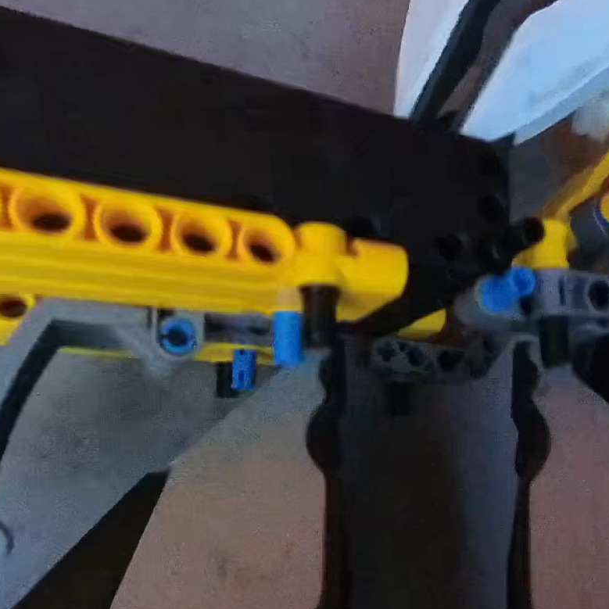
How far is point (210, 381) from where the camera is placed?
15.2 cm

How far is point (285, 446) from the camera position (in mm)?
99

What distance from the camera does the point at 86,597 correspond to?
0.08 meters

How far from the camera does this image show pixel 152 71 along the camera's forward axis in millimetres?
94

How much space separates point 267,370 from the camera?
0.454 ft

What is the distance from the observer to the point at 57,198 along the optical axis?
0.262 feet

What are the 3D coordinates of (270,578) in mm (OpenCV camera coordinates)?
(-4, 34, 75)

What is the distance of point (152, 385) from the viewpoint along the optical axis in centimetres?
14.8

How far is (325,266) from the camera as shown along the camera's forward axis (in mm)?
89

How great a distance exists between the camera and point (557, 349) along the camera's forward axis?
0.327 feet
